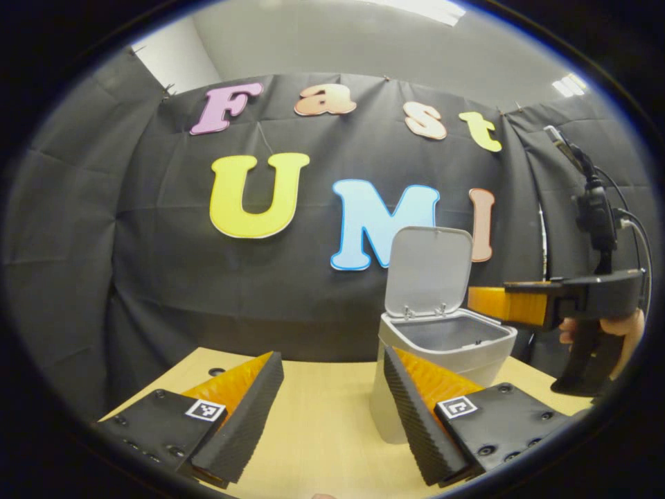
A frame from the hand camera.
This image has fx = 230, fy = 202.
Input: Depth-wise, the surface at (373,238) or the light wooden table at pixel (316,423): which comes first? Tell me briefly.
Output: The light wooden table at pixel (316,423), I think.
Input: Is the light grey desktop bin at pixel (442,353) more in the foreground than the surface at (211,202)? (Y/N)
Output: Y
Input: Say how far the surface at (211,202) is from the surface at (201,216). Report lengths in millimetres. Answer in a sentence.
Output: It comes to 60 millimeters.
